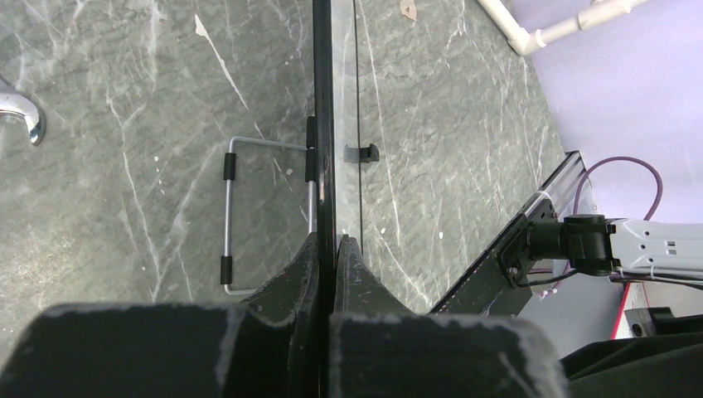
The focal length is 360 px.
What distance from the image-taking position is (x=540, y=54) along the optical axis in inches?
28.05

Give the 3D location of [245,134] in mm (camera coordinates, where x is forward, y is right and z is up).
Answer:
(362, -106, 67)

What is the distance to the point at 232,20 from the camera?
0.365 m

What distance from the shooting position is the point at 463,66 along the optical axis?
1.893 ft

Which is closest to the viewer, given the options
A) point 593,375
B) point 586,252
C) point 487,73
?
point 593,375

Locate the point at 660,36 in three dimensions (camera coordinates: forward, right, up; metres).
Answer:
(0.600, 0.525, 0.280)

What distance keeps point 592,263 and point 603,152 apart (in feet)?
1.157

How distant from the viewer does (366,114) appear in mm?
454

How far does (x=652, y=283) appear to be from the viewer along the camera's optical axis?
37.65 inches

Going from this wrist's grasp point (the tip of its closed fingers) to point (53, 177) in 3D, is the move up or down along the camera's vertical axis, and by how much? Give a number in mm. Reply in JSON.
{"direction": "up", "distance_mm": 35}

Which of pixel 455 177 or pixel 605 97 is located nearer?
pixel 455 177

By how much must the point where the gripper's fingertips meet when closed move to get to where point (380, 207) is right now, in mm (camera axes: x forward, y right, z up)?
(303, 43, 9)

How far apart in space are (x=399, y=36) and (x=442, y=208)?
25.1 centimetres

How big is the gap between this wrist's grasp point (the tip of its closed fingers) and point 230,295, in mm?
230

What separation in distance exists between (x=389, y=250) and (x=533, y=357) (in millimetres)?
428

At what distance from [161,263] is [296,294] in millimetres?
273

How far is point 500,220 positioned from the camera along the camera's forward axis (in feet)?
1.961

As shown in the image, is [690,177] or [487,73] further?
[690,177]

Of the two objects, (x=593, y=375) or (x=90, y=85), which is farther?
(x=90, y=85)

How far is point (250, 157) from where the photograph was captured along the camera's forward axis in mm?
363

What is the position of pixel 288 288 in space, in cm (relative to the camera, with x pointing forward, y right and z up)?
(8.8, -1.5, -2.2)

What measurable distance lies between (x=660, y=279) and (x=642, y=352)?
79.9 cm

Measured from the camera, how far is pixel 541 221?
2.147 ft

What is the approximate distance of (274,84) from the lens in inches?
15.19

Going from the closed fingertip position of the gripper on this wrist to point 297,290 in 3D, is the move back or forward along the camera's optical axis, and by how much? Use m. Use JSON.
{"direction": "back", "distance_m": 0.063}

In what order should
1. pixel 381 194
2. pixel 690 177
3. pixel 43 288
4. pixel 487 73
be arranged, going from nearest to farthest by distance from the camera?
pixel 43 288 < pixel 381 194 < pixel 487 73 < pixel 690 177

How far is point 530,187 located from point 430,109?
0.280m
